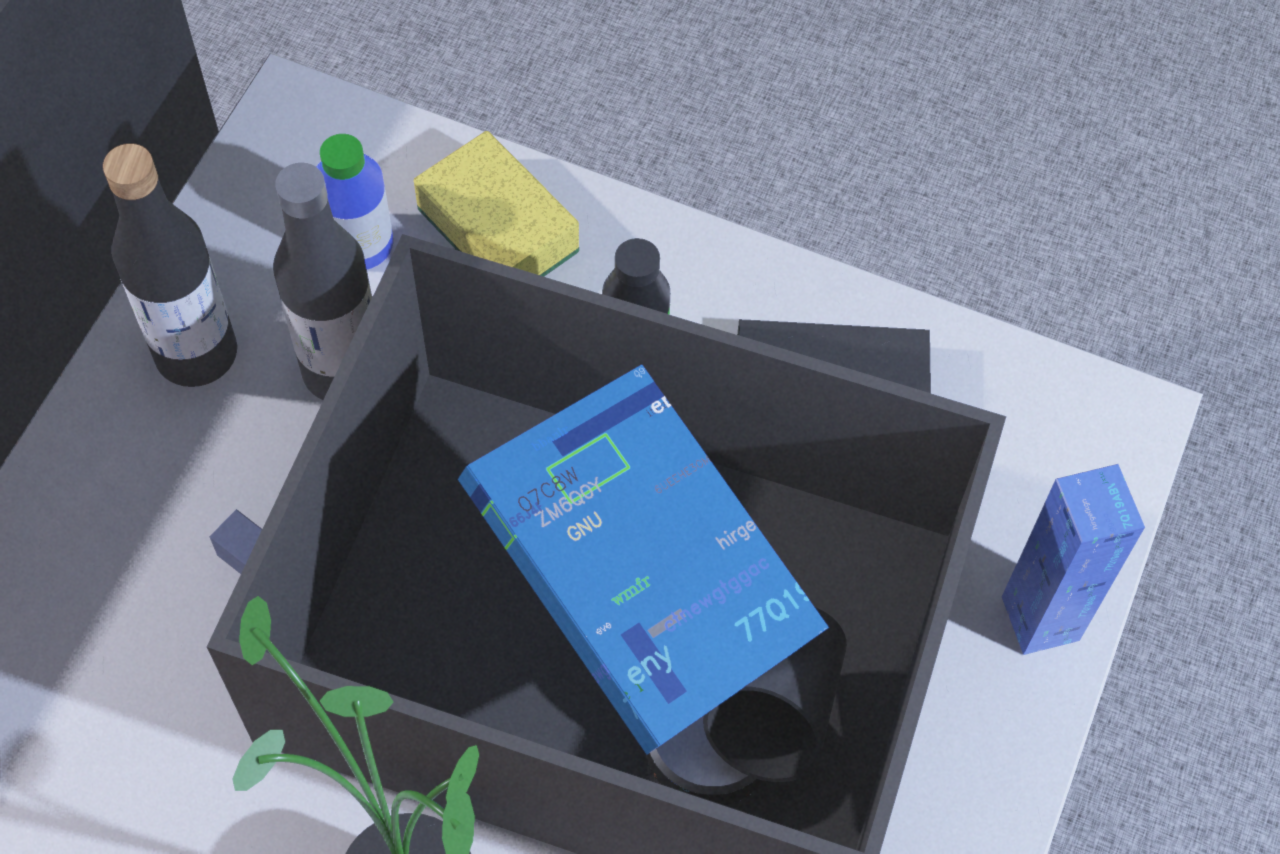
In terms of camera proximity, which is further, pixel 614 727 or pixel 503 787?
pixel 614 727

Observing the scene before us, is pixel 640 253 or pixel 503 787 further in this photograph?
pixel 640 253

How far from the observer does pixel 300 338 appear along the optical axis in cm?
134.4

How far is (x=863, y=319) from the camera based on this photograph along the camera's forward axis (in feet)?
4.77

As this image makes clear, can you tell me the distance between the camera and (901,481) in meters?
1.33

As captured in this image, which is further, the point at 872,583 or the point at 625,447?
the point at 872,583

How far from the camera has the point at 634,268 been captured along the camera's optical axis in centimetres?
130.3

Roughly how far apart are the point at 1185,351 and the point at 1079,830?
0.63 meters

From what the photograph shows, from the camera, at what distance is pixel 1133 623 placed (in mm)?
2282

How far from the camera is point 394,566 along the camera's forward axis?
1.35 meters

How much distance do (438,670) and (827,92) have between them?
1.49 meters

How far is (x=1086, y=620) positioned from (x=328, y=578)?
0.50 metres

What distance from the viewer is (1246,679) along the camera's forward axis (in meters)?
2.25

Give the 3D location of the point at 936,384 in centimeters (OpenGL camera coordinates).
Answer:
(21.3, 3.1, -143.0)

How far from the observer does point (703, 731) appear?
1.27 meters

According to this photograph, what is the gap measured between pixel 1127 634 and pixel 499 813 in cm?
121.4

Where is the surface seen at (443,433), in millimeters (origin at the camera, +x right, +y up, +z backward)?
(-138, -5, -1402)

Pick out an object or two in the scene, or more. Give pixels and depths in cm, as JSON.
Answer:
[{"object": "bottle", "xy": [317, 277], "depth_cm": 127.9}, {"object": "cup", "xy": [772, 724], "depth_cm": 126.3}]
